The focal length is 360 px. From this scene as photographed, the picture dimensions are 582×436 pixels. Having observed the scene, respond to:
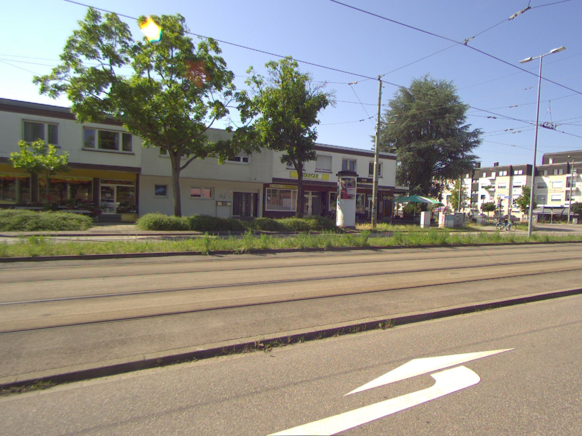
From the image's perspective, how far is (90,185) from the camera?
2641 cm

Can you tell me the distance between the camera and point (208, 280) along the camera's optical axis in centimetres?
709

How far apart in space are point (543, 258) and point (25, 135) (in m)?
28.4

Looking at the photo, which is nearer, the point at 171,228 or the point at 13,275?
the point at 13,275

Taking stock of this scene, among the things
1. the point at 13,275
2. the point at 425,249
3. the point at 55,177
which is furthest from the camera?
the point at 55,177

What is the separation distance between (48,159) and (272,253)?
1682 cm

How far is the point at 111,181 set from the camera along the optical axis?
33.4 m

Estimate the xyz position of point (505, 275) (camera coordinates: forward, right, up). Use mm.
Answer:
(8637, 5340, -1374)

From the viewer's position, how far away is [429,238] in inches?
599

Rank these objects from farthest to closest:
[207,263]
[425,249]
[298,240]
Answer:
[425,249] → [298,240] → [207,263]

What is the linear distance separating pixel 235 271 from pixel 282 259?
222 cm

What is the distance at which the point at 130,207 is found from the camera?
87.6ft

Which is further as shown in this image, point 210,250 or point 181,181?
point 181,181

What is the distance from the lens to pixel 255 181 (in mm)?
31836

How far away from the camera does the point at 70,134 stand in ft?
78.6

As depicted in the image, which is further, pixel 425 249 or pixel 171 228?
pixel 171 228

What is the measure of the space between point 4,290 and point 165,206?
916 inches

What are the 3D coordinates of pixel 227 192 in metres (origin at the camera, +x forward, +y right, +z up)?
(30.78, -5.40, 2.06)

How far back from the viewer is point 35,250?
909 cm

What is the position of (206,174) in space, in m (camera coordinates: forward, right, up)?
(27.95, -6.46, 3.20)

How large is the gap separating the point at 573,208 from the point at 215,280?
84167 millimetres

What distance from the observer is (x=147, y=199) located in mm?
27978

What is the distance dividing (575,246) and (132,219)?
982 inches
